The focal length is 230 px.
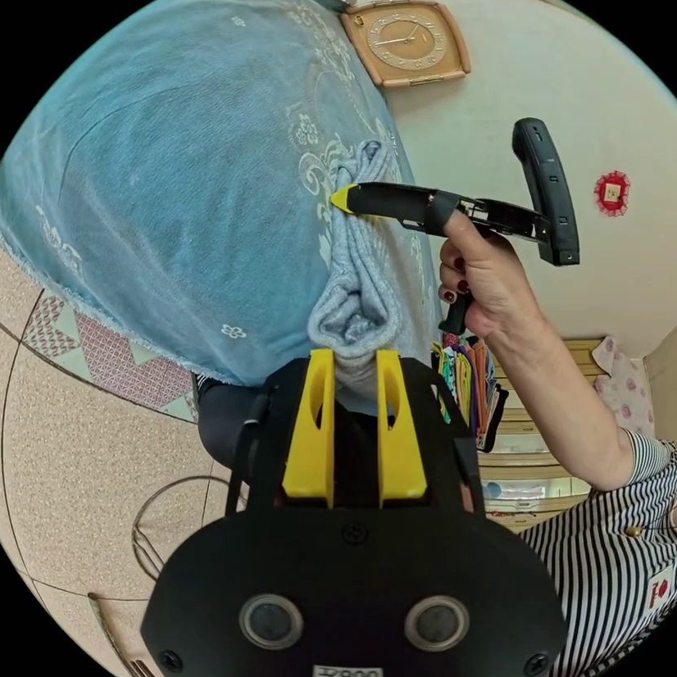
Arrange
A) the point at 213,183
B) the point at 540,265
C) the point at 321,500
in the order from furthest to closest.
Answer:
the point at 540,265, the point at 213,183, the point at 321,500

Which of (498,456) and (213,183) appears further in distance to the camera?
(498,456)

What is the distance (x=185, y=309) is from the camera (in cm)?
12.7

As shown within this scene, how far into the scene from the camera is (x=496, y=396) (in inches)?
29.46

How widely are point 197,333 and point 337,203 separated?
0.510 feet

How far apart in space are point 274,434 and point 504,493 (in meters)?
1.52

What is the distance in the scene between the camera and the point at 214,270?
0.327 feet

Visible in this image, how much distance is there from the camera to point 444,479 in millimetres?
57

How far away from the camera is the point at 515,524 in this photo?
2.476ft

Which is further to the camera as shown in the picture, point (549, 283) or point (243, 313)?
point (549, 283)

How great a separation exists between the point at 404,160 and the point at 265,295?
0.69 meters

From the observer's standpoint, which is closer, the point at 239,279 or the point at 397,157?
the point at 239,279

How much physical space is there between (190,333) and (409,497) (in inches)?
7.66

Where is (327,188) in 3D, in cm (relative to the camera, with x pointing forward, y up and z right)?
(17.2, 12.6, -1.1)

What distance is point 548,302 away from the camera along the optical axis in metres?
0.93

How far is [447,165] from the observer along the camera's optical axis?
22.80 inches

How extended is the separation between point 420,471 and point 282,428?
50mm

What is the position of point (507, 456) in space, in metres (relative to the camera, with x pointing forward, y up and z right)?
(0.995, -0.680, 0.988)

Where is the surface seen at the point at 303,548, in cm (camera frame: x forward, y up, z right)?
(3.9, -4.9, -0.9)

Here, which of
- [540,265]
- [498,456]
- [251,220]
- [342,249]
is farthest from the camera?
[498,456]

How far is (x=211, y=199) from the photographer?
0.272 ft

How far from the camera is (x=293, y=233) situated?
0.13m

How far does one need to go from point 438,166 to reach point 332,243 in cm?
73.0
